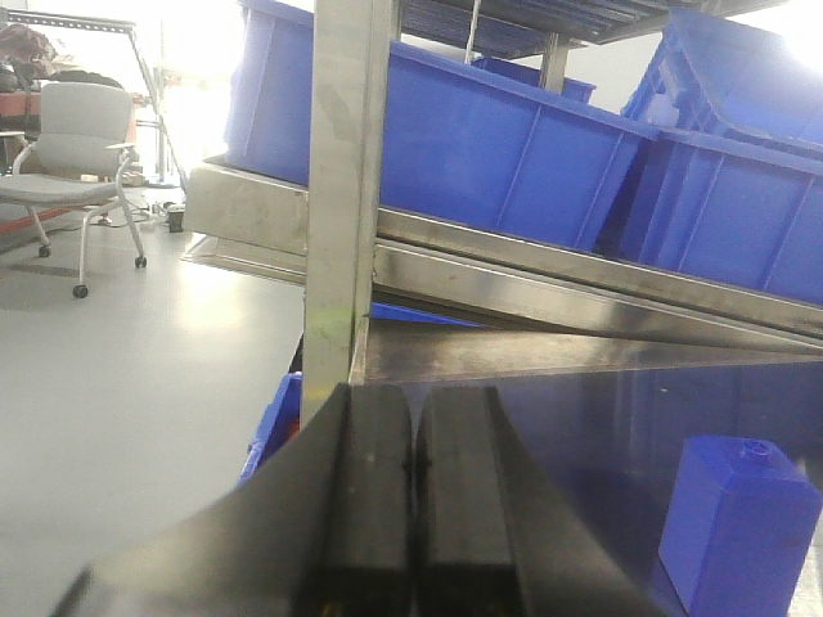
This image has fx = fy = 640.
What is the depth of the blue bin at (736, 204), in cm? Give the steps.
Actual span ≈ 14.8 cm
Endpoints: (719, 281), (750, 144)
Span in the image = sqrt((750 - 719)^2 + (281 - 144)^2) = 140 px
Depth = focal length * actual span / span in the image = 640 * 14.8 / 140 = 67.7 cm
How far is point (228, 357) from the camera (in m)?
2.097
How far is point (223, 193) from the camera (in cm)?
62.4
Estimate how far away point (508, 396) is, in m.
0.492
